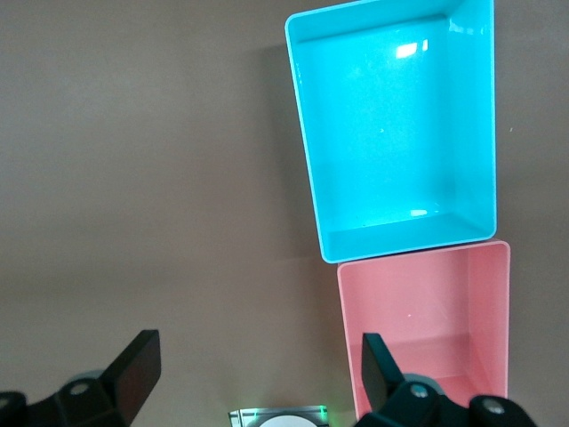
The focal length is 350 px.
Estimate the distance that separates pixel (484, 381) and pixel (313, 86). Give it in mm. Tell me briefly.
Going straight from pixel (484, 381) to pixel (313, 86) covers 574 mm.
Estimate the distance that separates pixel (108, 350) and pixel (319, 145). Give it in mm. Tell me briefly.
Going straight from pixel (108, 350) to pixel (319, 145) covers 549 mm.
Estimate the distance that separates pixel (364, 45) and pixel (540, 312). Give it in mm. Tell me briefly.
Going straight from pixel (364, 45) to pixel (540, 312) covers 546 mm.
